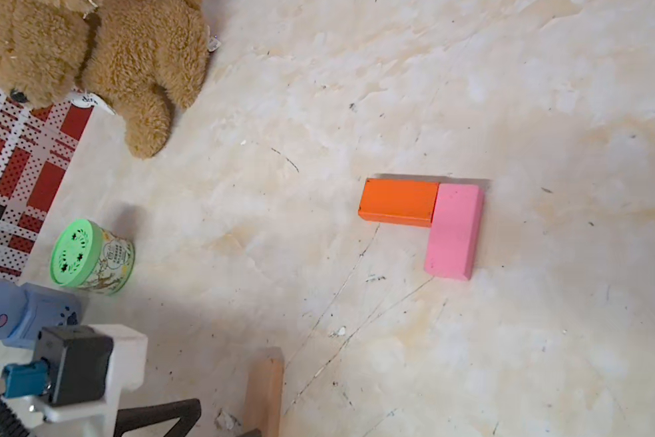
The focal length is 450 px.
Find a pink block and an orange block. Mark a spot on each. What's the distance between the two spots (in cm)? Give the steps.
Pink block: at (459, 198), depth: about 31.0 cm
Orange block: at (397, 201), depth: about 33.3 cm
Offset in the image plane: about 3.9 cm
Depth offset = 33.3 - 31.0 = 2.3 cm
Distance = sqrt(offset in the image plane^2 + depth offset^2) = sqrt(3.9^2 + 2.3^2) = 4.5 cm
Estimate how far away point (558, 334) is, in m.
0.27
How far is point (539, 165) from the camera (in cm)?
30.5
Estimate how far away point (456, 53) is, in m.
0.37
